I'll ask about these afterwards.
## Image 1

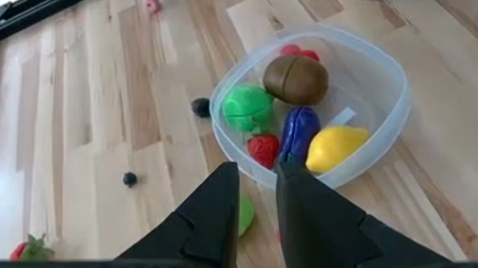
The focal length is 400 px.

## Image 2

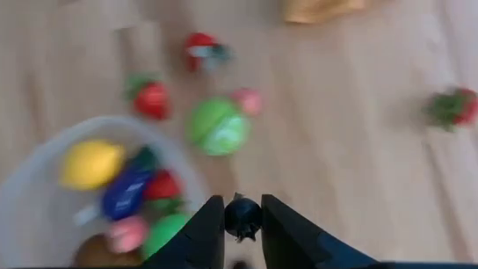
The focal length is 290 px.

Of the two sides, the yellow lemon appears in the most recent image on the left.
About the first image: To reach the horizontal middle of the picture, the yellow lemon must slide left.
